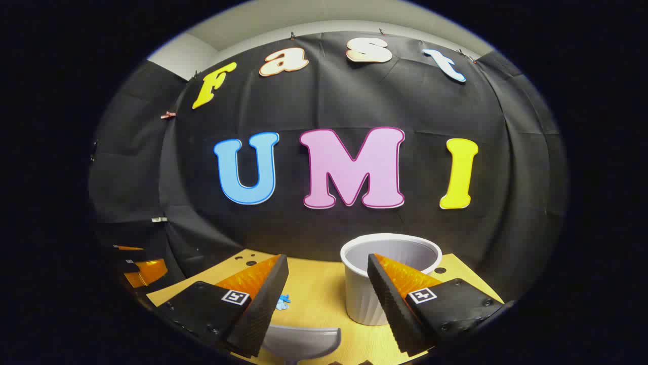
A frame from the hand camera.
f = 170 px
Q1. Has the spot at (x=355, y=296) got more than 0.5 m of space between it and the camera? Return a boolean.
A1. false

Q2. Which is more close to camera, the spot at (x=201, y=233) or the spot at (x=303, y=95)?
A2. the spot at (x=303, y=95)

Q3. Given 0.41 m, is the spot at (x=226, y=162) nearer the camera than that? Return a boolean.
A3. false

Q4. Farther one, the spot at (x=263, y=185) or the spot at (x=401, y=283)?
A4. the spot at (x=263, y=185)

